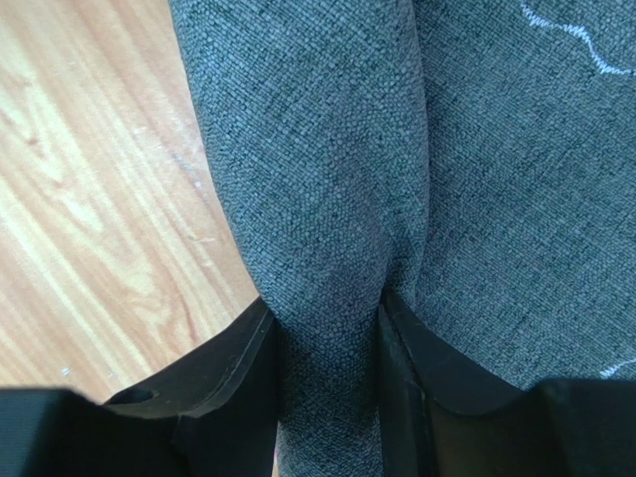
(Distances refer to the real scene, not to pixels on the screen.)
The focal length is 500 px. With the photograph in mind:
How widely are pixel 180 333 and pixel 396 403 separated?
95 millimetres

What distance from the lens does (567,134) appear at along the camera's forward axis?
5.41 inches

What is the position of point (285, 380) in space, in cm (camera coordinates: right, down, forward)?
(-0.8, 3.6, 12.5)

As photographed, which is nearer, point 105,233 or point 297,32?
point 297,32

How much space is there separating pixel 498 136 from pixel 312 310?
7.2 centimetres

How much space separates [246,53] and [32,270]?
11.5 centimetres

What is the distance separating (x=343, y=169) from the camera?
114 millimetres

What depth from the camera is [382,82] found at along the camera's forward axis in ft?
0.37

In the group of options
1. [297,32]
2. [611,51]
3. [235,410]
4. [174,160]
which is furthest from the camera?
[174,160]

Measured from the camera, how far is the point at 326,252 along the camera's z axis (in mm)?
116

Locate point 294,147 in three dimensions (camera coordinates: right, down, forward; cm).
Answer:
(-0.5, -2.0, 11.1)

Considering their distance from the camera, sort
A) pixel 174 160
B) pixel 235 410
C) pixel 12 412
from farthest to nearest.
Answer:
pixel 174 160 > pixel 235 410 > pixel 12 412

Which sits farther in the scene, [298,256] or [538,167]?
[538,167]

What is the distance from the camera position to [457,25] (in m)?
0.14

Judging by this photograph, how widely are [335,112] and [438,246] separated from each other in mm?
56

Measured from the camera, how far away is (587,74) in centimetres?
13.4

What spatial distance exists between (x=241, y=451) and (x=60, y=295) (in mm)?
114

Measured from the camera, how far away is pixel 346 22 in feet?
0.35

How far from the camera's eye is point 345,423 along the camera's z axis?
5.01 inches

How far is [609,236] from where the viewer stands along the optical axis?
0.14 m

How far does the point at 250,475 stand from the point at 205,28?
0.299ft

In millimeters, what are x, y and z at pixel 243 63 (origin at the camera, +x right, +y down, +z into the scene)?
(-16, -37, 107)

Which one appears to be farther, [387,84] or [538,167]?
[538,167]
